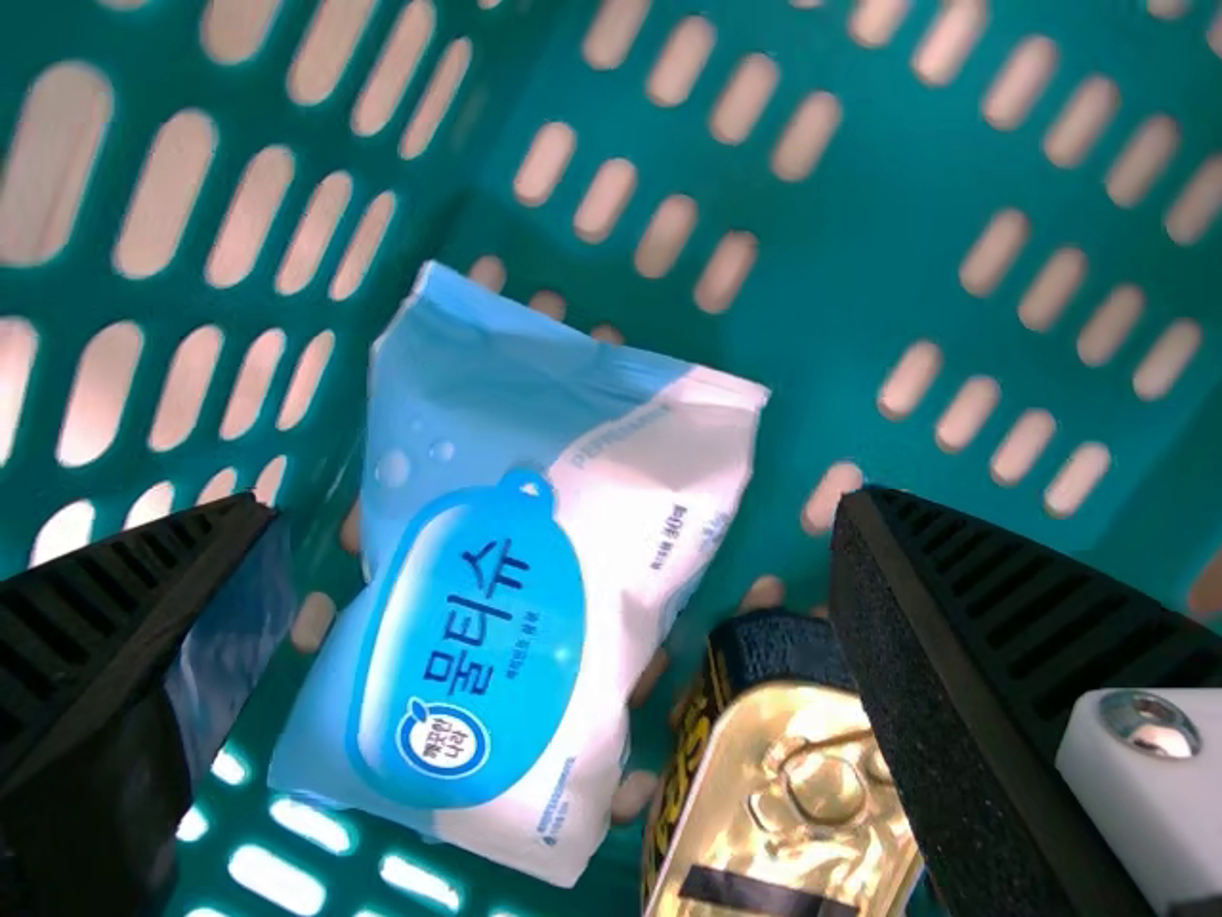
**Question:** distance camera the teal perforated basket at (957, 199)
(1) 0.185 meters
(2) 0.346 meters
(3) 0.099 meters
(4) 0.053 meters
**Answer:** (1)

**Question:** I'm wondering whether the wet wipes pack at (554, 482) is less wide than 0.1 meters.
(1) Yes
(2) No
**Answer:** (1)

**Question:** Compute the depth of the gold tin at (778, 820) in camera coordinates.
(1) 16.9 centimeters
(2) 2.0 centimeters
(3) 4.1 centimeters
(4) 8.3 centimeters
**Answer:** (1)

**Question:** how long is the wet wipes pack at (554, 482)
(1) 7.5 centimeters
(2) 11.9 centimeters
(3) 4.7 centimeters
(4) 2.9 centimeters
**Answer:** (2)

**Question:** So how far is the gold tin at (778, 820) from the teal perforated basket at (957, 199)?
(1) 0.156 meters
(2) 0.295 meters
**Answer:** (1)

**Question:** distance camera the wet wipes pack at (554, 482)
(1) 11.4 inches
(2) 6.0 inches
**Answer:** (2)

